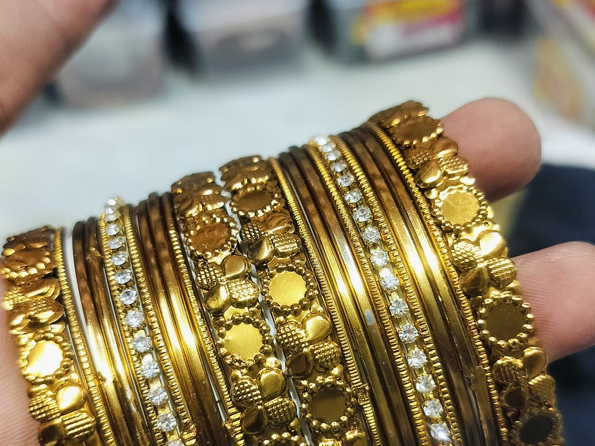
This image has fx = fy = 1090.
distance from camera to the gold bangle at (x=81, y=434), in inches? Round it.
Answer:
7 in
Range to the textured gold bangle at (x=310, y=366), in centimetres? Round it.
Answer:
17 cm
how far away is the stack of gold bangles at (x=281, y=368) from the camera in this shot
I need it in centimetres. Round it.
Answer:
17 cm
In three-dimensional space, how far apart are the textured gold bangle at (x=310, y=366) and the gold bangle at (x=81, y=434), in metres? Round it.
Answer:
0.04 m
